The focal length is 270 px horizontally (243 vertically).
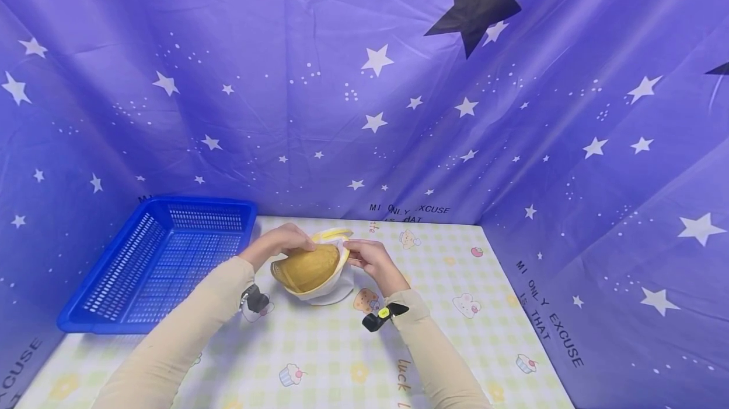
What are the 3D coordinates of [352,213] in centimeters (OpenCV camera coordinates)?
(-3.7, 2.9, 83.2)

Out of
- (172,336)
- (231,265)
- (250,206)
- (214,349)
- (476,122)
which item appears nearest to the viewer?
(172,336)

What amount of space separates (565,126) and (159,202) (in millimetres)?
973

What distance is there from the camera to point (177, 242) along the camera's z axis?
683mm

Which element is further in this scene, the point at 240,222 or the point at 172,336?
the point at 240,222

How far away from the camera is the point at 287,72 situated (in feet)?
1.548

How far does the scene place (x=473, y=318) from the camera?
68.1 cm

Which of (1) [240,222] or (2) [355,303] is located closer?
(2) [355,303]

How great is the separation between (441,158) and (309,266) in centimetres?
43.6

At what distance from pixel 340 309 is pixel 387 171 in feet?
1.292

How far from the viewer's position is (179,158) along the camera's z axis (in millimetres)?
613

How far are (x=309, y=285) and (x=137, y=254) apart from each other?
39.9 centimetres

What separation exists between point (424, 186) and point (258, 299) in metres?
0.521

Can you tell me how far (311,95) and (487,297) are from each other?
0.689m

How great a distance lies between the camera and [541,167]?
695mm

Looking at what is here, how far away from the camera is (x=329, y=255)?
583 mm

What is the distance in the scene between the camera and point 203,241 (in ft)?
2.299

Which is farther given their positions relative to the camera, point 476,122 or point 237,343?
point 476,122

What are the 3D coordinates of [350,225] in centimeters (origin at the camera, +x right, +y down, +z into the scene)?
(-4.2, 7.0, 82.9)

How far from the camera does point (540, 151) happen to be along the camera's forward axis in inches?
27.74

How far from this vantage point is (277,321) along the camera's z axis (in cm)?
59.3

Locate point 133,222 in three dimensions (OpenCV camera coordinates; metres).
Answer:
(-0.499, 0.043, 0.583)

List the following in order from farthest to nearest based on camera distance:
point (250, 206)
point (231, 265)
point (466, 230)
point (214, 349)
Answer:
point (466, 230) → point (250, 206) → point (214, 349) → point (231, 265)
